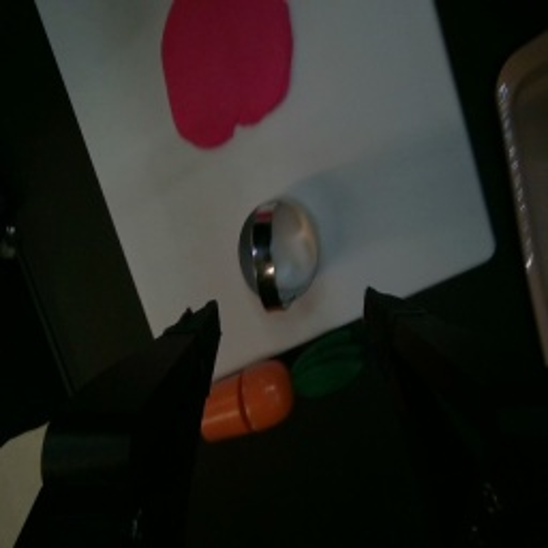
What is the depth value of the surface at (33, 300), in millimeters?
318

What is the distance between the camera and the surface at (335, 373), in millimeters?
264

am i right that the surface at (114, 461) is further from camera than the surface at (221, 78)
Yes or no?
no

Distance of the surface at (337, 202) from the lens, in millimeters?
248

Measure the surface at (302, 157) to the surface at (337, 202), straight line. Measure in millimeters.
35

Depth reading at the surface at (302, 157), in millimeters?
247

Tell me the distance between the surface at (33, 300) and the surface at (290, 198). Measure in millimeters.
259

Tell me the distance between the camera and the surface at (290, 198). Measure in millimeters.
254

